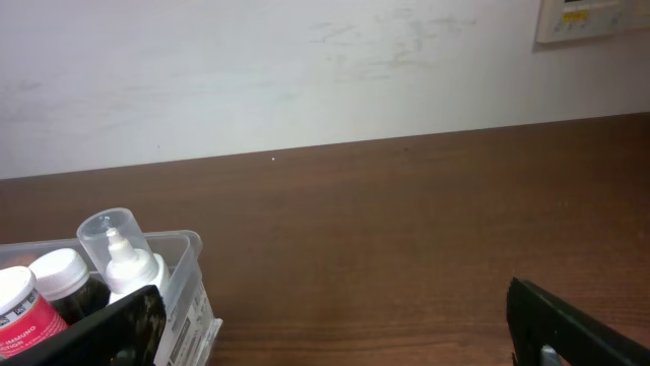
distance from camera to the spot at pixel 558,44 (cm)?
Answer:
54.0 cm
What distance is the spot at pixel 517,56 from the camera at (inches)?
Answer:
21.6 in
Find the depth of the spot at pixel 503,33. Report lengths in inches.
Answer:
21.0 in
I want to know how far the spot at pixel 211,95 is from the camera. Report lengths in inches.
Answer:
23.1 in
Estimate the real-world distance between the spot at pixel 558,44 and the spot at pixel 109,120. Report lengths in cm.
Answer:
80.0 cm
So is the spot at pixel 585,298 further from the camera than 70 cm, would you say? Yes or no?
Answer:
no
